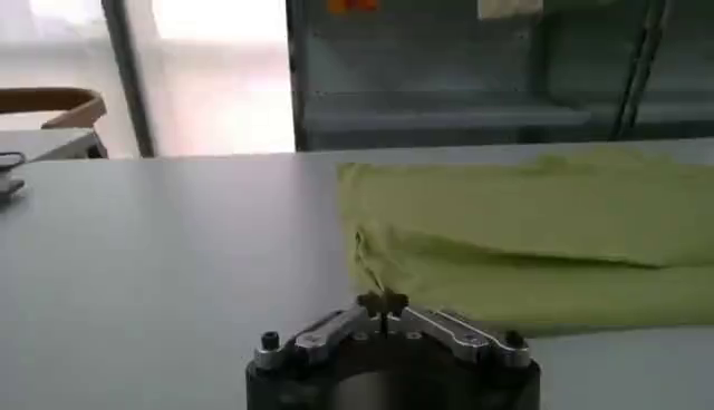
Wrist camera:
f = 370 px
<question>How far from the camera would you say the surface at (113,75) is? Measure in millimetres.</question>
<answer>1501 mm</answer>
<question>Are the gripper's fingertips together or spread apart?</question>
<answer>Together</answer>
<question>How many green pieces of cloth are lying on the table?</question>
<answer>Just one</answer>
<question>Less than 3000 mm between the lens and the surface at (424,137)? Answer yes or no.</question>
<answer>yes</answer>
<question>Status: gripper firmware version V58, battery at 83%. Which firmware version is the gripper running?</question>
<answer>The gripper is running firmware version V58.</answer>
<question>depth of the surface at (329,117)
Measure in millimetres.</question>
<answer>1079 mm</answer>
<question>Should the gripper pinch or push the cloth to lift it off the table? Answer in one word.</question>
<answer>Pinch</answer>
